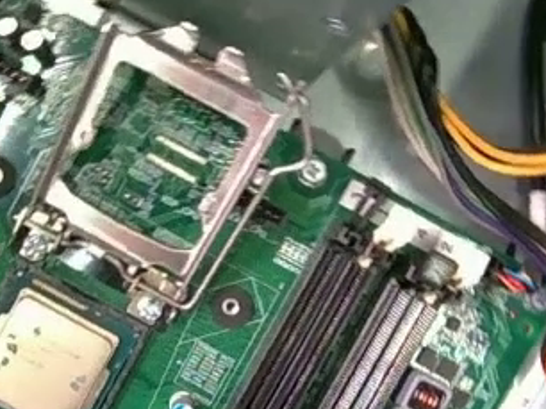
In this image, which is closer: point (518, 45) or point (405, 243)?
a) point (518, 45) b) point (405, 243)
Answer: b
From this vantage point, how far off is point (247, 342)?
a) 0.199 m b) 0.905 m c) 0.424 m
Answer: a
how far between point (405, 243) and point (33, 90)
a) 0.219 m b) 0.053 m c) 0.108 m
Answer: c
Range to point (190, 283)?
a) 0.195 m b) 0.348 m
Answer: a
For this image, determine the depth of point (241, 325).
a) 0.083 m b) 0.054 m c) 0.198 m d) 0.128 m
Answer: c
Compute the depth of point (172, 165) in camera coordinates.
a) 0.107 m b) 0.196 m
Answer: b
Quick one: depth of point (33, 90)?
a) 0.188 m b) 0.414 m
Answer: a
